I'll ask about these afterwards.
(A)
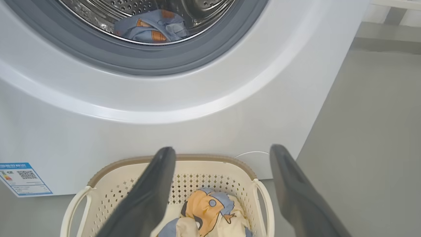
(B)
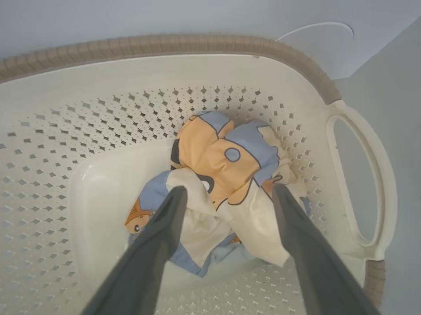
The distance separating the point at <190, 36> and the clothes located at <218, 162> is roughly 94 mm.
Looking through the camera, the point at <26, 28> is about 111 mm away.
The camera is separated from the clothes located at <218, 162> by 177 mm.
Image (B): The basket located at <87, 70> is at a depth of 141 mm.
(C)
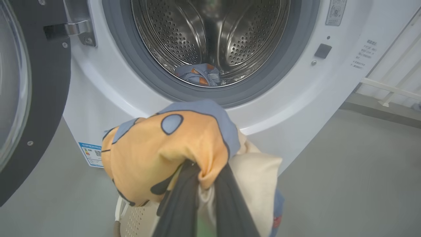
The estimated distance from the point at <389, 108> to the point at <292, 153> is 1332 mm.
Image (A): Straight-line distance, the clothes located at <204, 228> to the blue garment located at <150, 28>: 358 mm.
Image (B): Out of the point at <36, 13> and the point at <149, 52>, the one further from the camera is the point at <149, 52>.
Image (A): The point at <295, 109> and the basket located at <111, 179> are 334 mm apart.
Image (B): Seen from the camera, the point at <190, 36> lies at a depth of 137 mm.
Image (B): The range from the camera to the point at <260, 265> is 232 mm.
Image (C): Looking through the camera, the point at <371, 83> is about 1069 mm away.
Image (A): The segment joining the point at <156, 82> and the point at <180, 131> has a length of 91 mm.
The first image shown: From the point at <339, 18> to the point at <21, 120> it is 458 mm.
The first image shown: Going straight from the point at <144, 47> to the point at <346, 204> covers 519 mm.
